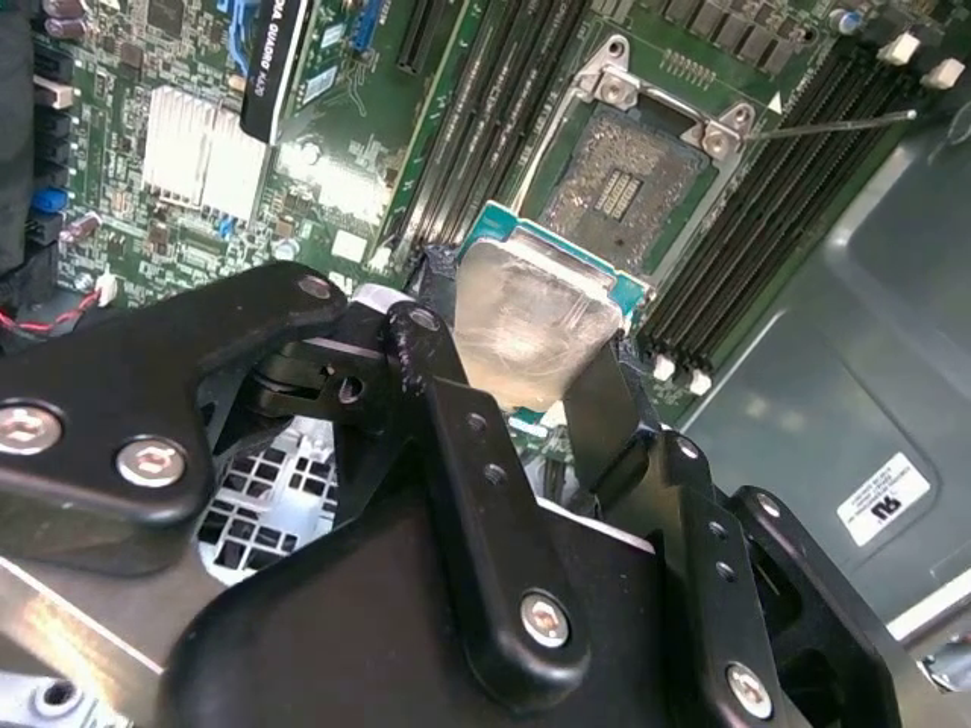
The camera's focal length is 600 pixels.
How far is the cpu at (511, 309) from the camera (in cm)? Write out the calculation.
Real span ≈ 4.0 cm
Edge pixels: (456, 277), (591, 356)
Apparent span = sqrt((591 - 456)^2 + (356 - 277)^2) = 156 px
Distance = focal length * real span / apparent span = 600 * 4.0 / 156 = 15.4 cm
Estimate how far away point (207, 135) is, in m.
0.230
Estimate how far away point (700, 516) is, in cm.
9.4
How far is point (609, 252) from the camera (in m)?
0.260
